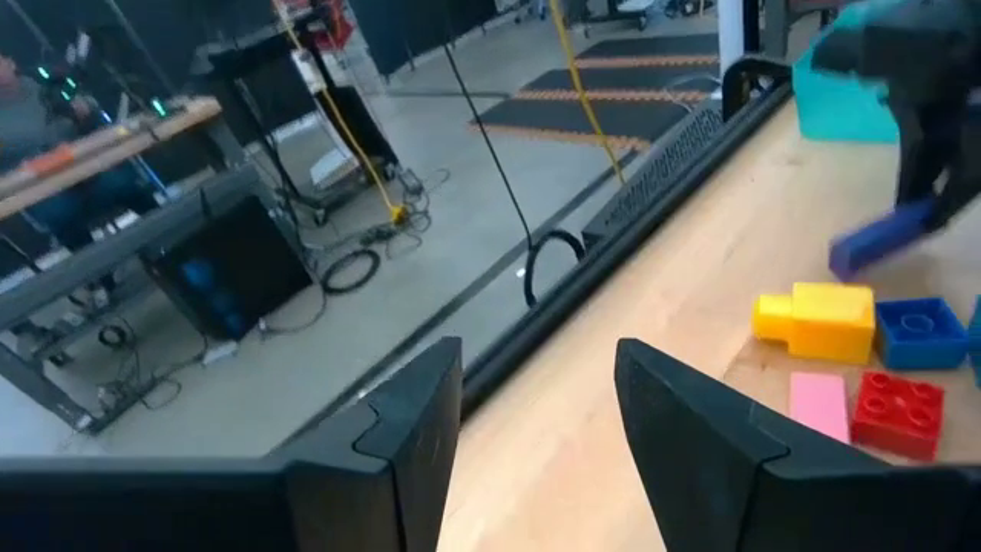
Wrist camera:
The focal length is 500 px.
Based on the wrist camera, what up or down move of the end effector aligns it with the small red block at (897,420)? [metres] No need to be exact. Return JSON. Use signs: + is up. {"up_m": -0.08}
How do I get my jaws over to the pink bar? Need all three directions. [metres] No need to be exact. Return JSON. Count right and up and forward as positive. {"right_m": 0.15, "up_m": -0.09, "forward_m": 0.11}
How far forward is the blue square block at (921,330), measured from the fingertips along where the gripper points? [metres] No need to be exact. Return JSON. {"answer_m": 0.14}
The blue square block at (921,330) sits on which side of the fingers, left or right? Return JSON. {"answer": "right"}
how much further does the gripper need to advance to be level with the small red block at (897,420)
[metres] No need to be exact. Return JSON. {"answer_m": 0.09}
